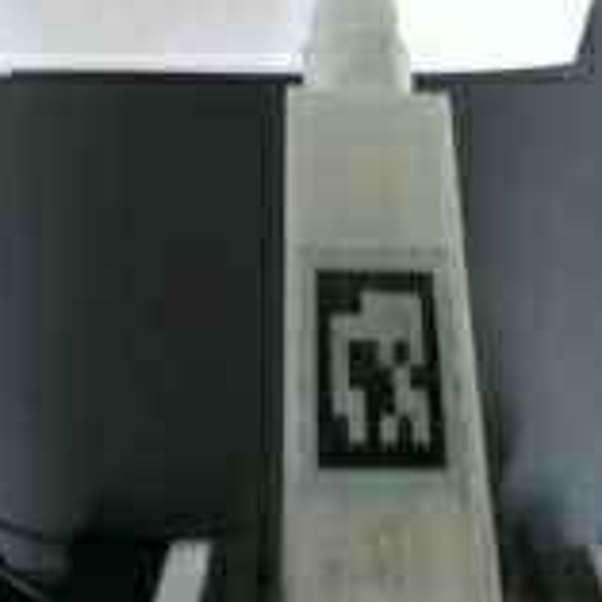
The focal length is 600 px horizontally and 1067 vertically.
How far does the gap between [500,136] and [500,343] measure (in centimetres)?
9.6

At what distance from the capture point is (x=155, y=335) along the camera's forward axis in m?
0.312

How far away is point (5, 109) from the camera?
0.775 feet

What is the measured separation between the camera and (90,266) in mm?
284

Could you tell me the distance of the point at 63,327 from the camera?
310mm

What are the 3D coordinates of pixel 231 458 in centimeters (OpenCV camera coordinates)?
(-4.2, 5.5, 38.2)

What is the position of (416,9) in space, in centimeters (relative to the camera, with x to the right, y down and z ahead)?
(3.3, -4.8, 17.2)

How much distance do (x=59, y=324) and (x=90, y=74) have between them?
0.340 ft

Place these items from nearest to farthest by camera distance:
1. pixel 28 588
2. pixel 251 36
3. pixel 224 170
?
1. pixel 251 36
2. pixel 224 170
3. pixel 28 588

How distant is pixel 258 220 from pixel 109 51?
0.095 metres

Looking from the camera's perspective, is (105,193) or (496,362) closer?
(105,193)

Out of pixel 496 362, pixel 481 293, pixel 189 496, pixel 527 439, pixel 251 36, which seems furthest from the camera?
pixel 189 496

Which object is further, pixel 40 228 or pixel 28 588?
pixel 28 588

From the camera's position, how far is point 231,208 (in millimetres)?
264

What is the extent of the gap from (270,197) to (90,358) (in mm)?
121

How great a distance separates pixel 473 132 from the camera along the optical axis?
0.783ft

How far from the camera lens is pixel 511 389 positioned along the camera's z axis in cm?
34.2

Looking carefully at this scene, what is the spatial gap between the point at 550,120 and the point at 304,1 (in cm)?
11.7

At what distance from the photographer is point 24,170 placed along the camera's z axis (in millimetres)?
253

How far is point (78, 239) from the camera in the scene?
275 millimetres

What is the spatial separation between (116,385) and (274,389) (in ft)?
0.274

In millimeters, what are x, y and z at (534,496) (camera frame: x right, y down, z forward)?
(164, 78, 418)

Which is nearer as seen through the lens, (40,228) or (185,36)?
(185,36)
